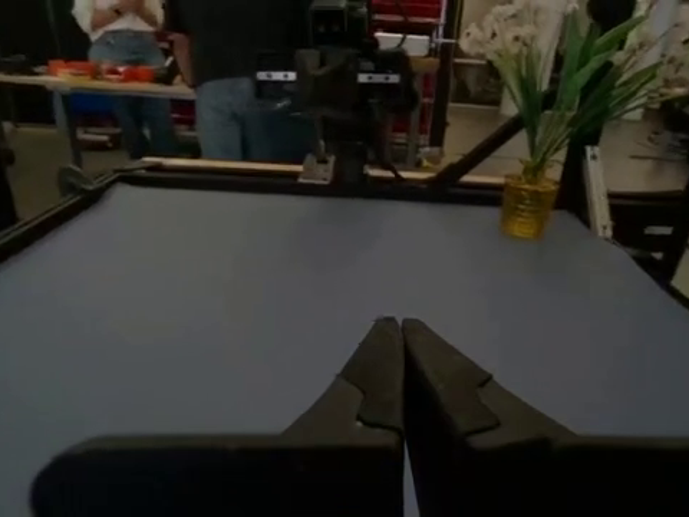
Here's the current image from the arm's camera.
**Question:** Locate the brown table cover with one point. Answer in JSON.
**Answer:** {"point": null}

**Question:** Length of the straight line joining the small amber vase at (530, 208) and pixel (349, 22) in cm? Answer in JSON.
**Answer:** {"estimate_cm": 33.8}

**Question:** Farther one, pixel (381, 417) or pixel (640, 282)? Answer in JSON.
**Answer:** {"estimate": "pixel (640, 282)"}

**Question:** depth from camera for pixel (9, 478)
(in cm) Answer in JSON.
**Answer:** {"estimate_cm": 26.8}

